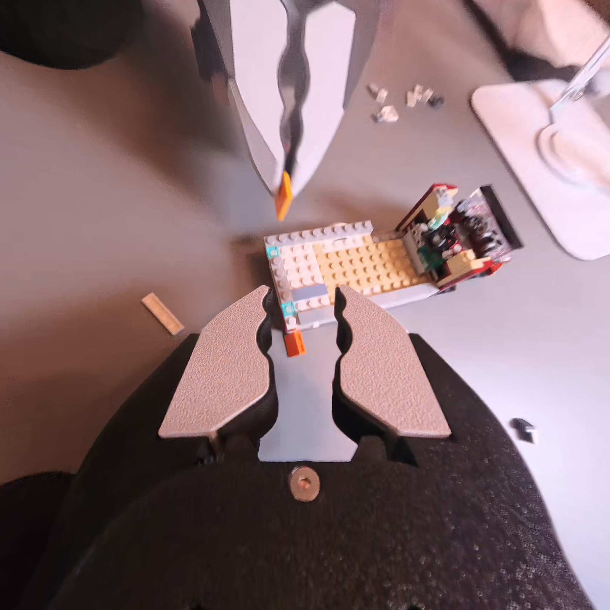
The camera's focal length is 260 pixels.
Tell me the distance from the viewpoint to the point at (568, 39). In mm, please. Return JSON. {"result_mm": 289}
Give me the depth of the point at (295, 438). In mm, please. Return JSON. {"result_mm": 163}
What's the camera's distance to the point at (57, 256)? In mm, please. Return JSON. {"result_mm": 171}
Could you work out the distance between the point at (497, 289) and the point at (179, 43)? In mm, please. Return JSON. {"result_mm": 373}
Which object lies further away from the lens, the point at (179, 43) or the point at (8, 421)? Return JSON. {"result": "point at (179, 43)"}
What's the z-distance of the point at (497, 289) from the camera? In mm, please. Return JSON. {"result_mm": 222}
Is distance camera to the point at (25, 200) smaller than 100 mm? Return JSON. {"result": false}
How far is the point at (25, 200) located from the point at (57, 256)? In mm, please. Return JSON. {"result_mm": 50}
